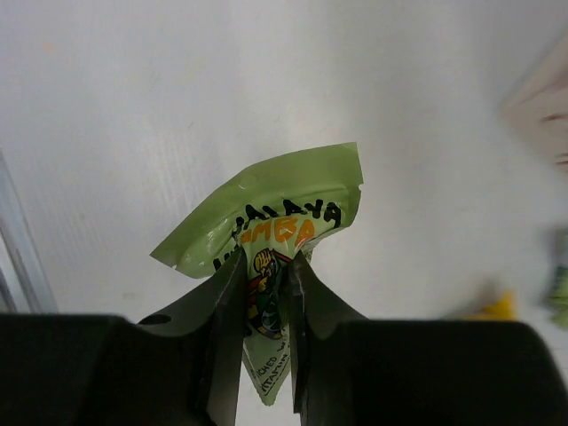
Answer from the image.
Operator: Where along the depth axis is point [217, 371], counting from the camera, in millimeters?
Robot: That's 68 millimeters.
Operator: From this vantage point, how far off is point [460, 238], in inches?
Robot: I'd say 10.1 inches.
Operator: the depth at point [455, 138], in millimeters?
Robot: Approximately 245 millimeters.
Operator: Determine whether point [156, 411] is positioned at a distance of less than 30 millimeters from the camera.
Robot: No.
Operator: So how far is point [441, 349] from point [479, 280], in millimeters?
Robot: Roughly 271 millimeters.
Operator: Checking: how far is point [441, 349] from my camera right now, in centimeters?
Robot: It's roughly 3.2 centimeters from the lens.
